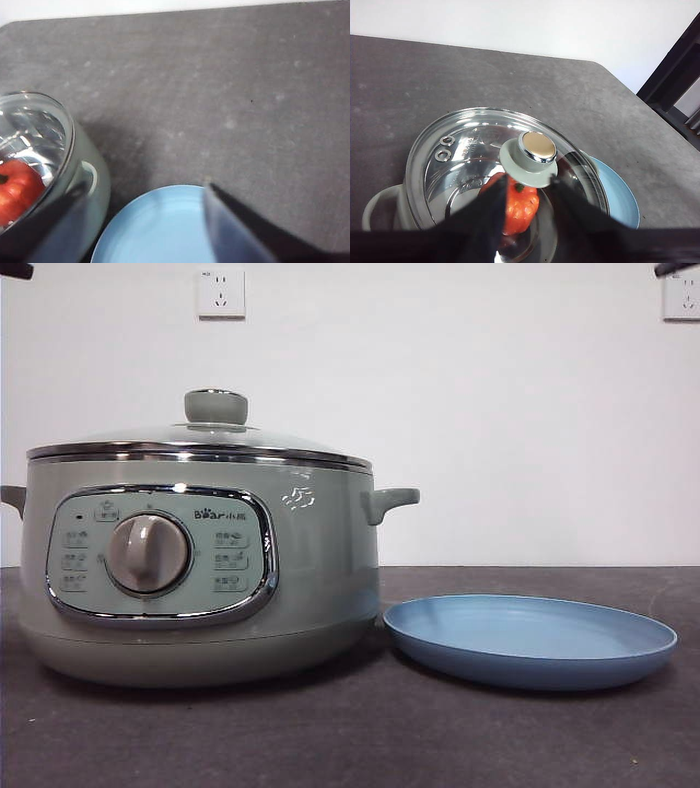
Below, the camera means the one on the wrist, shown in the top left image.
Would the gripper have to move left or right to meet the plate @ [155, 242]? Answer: Pretty sure it's right.
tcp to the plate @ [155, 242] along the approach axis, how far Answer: 205 mm ahead.
